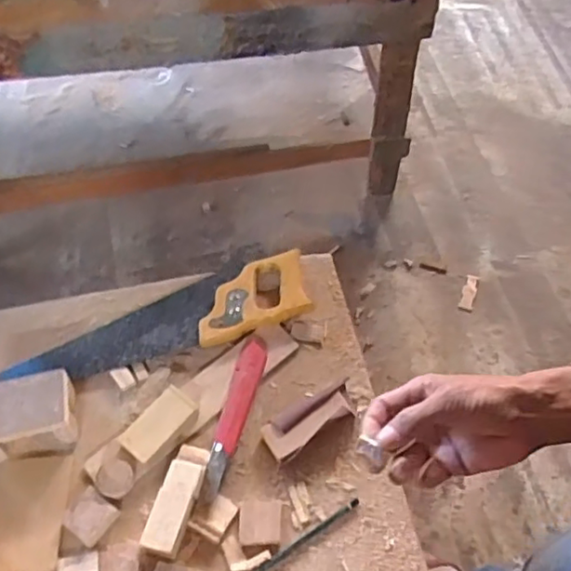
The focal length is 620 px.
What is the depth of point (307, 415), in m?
0.68
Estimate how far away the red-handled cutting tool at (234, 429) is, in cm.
69.7
